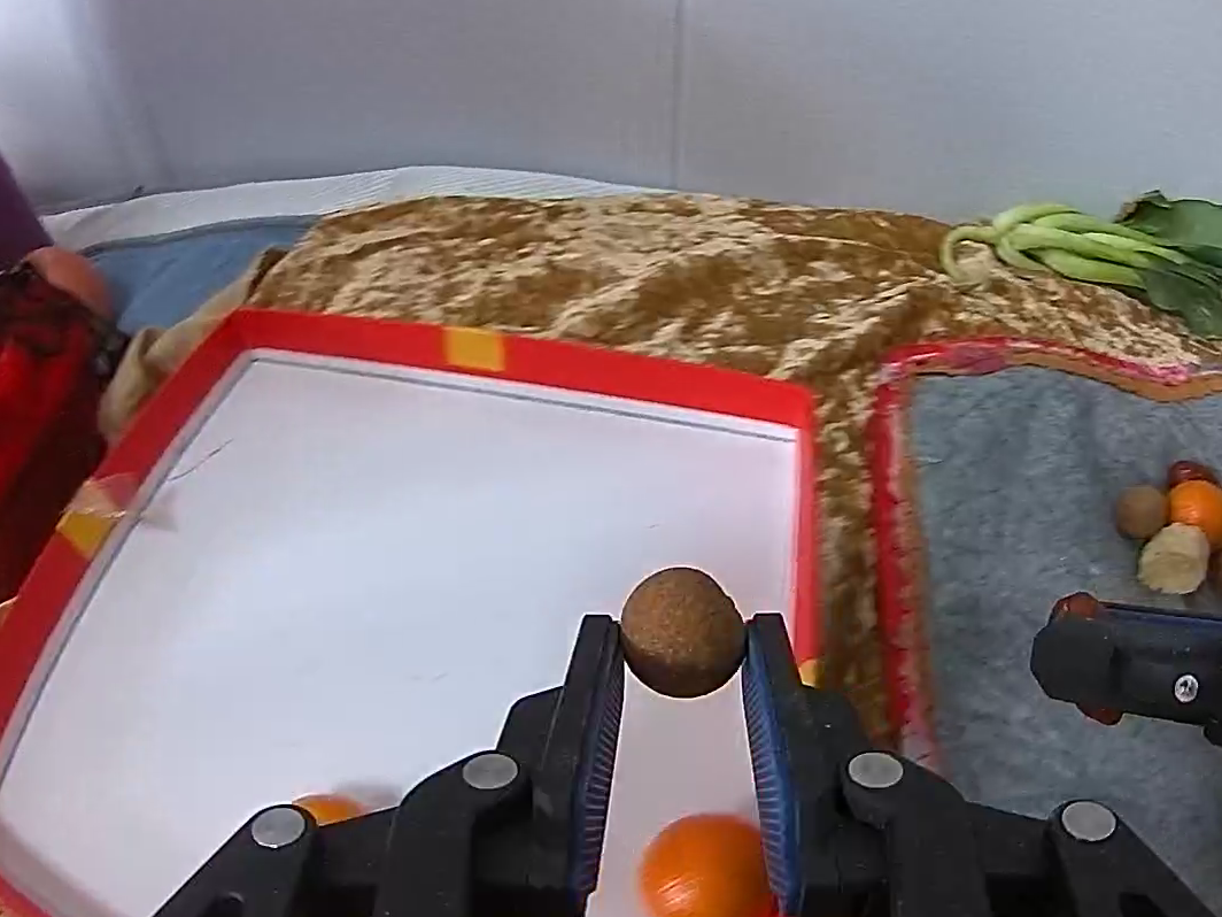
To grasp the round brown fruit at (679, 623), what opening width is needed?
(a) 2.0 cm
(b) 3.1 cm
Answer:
a
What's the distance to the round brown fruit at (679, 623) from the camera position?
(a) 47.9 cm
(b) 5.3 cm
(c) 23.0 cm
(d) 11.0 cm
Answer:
d
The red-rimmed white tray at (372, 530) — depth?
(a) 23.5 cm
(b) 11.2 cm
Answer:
a
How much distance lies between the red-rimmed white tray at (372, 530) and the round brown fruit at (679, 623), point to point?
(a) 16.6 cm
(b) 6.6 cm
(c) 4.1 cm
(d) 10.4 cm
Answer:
a
